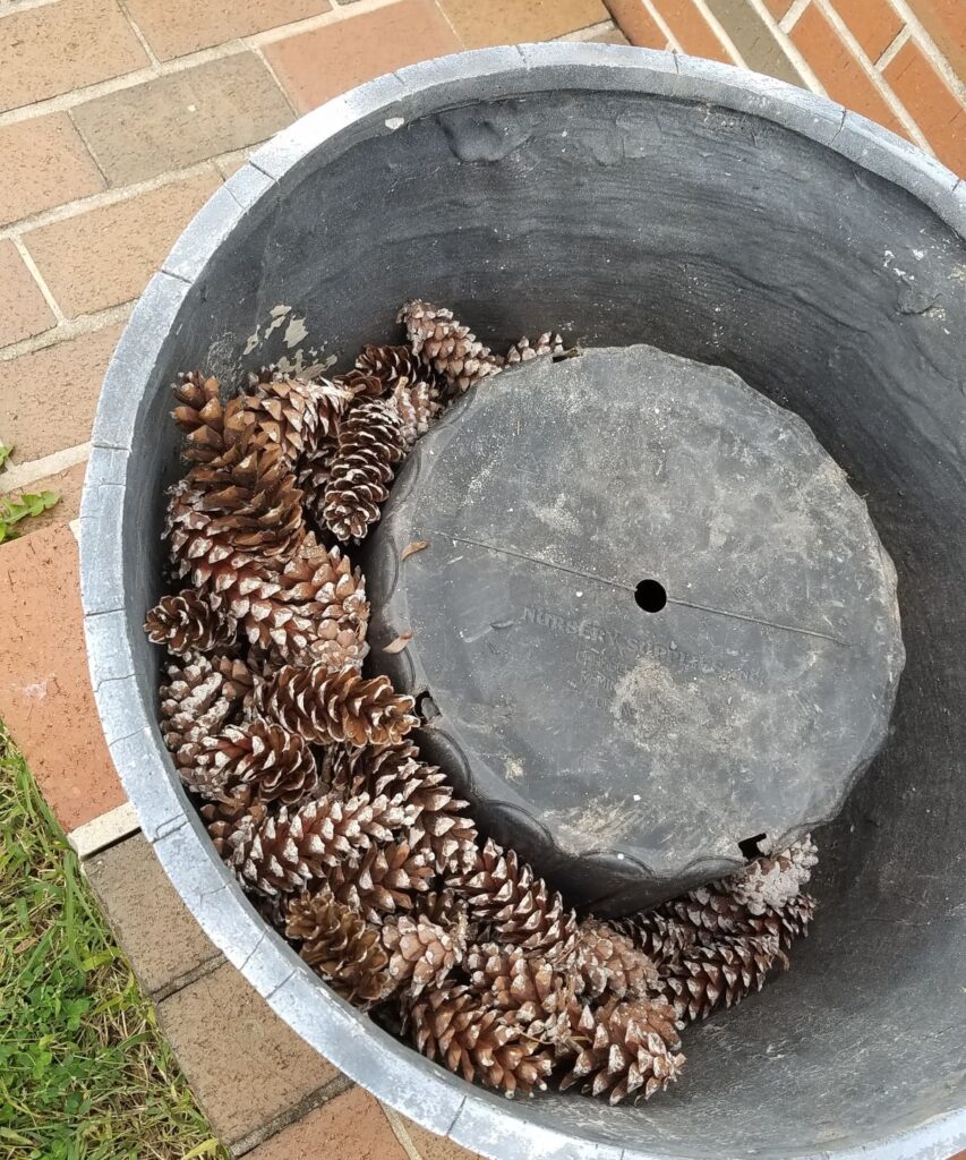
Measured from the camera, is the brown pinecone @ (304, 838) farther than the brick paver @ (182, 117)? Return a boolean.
False
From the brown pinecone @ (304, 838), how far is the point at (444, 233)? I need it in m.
~0.48 m
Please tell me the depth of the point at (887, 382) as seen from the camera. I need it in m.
~1.29 m
